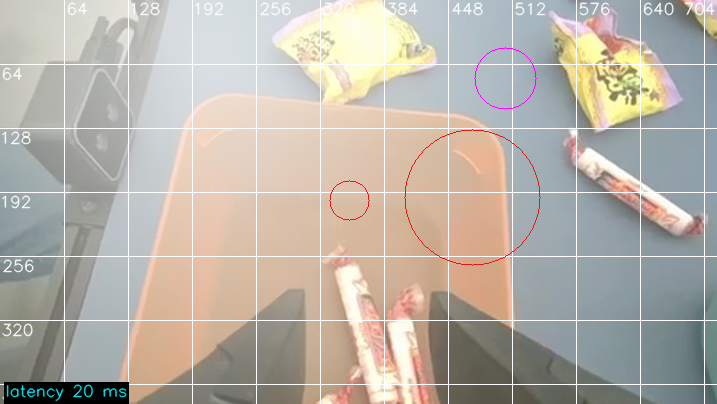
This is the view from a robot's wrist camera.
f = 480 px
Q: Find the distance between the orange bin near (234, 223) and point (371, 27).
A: 13.8 cm
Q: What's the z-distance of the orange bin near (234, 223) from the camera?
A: 23.7 cm
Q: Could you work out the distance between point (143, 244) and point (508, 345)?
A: 19.9 cm
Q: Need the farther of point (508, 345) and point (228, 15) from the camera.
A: point (228, 15)
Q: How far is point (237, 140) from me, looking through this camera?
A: 21.2 cm
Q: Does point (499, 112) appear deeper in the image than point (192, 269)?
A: yes
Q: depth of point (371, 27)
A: 28.1 cm
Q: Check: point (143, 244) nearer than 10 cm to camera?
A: no
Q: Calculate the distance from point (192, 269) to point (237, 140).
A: 6.0 cm
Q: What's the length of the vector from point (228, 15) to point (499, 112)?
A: 17.7 cm
